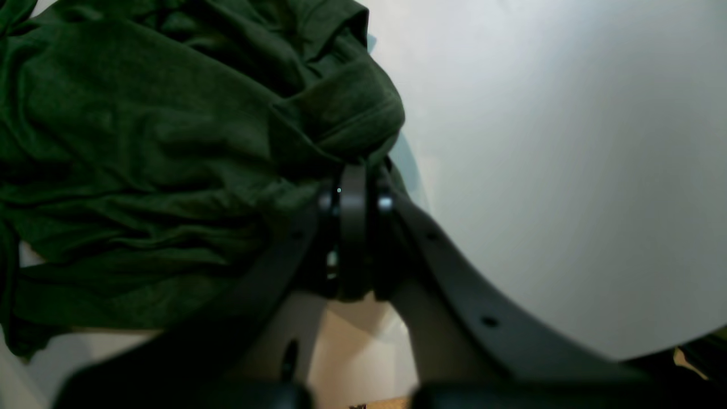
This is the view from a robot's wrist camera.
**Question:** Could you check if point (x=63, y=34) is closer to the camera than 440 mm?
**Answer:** yep

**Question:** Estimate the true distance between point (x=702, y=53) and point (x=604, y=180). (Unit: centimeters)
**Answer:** I'd say 8.6 cm.

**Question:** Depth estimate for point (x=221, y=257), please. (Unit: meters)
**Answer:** Point (x=221, y=257) sits about 0.174 m away.

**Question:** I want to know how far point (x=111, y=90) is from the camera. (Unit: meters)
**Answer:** 0.181 m.

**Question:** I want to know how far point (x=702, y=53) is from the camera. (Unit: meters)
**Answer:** 0.167 m or so.

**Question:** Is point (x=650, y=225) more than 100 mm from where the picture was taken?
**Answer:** yep

